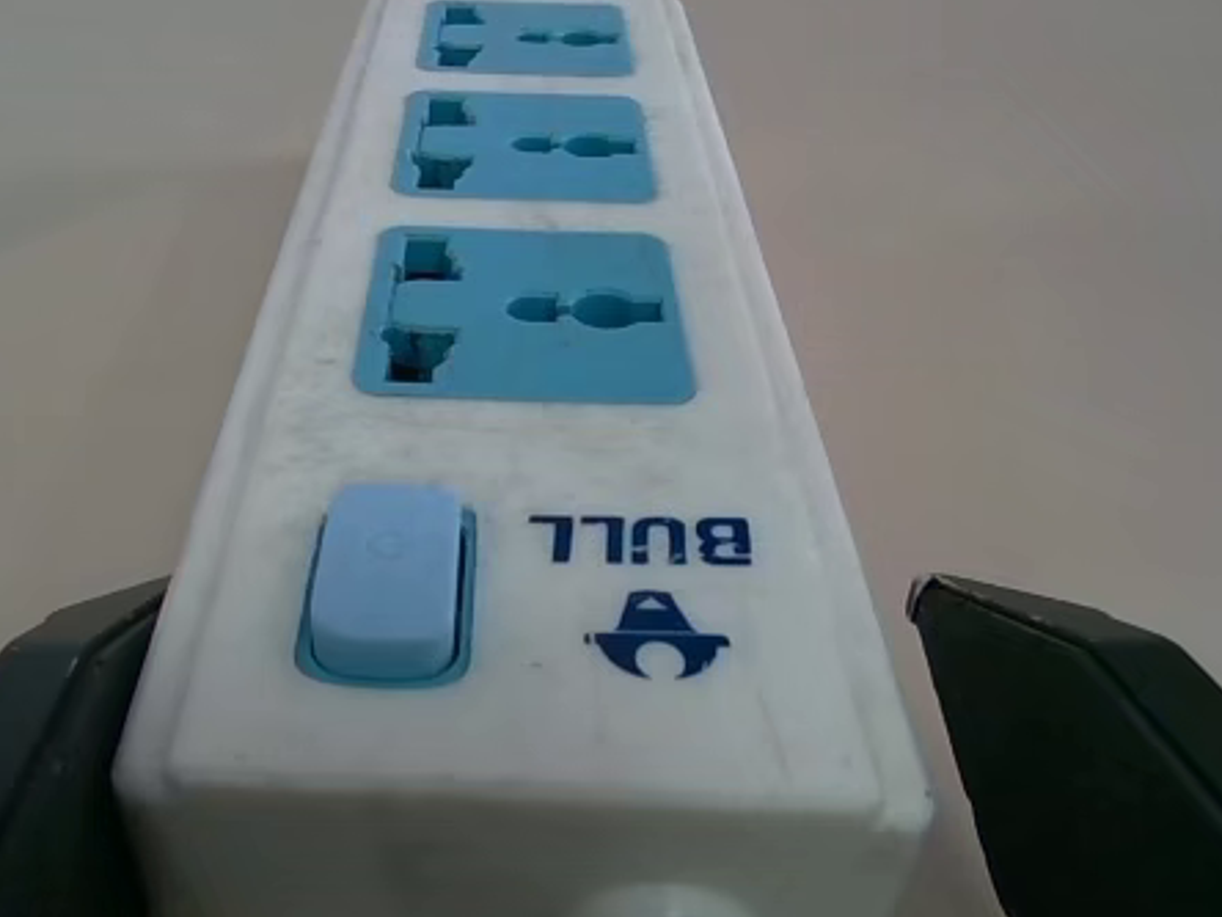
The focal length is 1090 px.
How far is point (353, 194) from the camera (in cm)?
13.0
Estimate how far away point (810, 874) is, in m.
0.07
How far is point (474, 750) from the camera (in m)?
0.07
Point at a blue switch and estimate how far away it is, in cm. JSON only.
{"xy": [383, 598], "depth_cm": 7.6}
